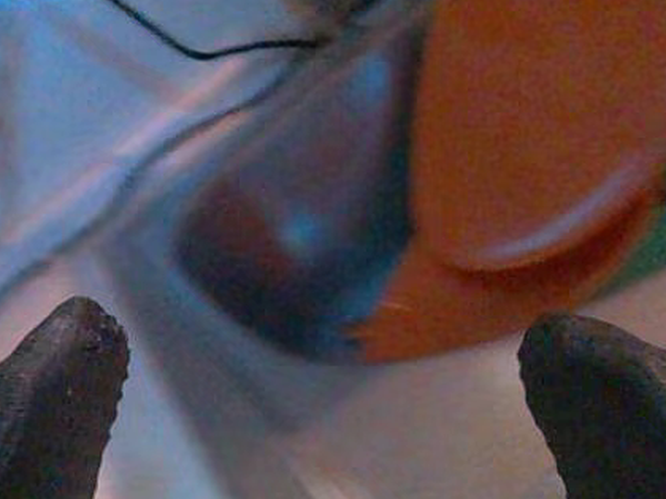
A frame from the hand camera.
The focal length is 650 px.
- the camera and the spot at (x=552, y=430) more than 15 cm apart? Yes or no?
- no
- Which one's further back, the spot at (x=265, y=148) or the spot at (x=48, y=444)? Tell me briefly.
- The spot at (x=265, y=148), it's more distant.
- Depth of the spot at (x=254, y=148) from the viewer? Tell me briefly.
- 45.5 cm, roughly.
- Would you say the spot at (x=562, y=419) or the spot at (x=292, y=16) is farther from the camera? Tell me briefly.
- The more distant is the spot at (x=292, y=16).
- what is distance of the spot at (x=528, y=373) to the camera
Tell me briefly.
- Approximately 10.5 cm.
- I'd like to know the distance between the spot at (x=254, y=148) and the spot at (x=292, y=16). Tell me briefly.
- They're about 13.6 cm apart.
